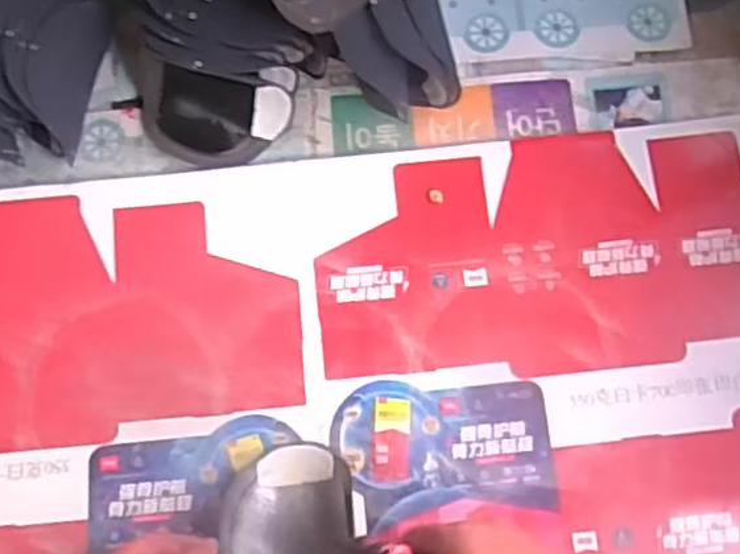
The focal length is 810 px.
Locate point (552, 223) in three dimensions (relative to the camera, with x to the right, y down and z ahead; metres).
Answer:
(0.159, -0.047, 0.701)

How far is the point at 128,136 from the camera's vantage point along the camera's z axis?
72.4 centimetres

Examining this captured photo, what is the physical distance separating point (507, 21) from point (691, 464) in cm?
42.0

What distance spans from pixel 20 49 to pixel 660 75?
1.811 feet

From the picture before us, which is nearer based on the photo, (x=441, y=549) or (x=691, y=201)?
(x=441, y=549)

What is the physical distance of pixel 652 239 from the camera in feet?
2.29

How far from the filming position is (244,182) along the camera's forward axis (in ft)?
2.31

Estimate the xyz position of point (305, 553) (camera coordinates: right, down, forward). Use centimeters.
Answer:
(-5.0, 21.5, 64.8)

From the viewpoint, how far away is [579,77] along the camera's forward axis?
0.74 meters

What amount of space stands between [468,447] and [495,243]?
0.17 metres

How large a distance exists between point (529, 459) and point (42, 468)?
393 millimetres

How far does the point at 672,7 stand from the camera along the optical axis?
2.451 ft

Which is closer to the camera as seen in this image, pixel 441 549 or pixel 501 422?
pixel 441 549

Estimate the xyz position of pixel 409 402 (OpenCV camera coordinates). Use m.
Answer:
(0.033, 0.103, 0.673)

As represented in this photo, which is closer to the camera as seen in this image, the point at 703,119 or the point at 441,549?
the point at 441,549

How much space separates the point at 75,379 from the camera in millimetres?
682

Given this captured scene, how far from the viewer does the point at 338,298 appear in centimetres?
68.9

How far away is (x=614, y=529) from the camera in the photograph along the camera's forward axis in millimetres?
655

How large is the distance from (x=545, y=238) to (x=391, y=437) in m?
0.21

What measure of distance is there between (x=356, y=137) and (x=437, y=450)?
280 millimetres

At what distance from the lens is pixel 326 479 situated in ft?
2.11
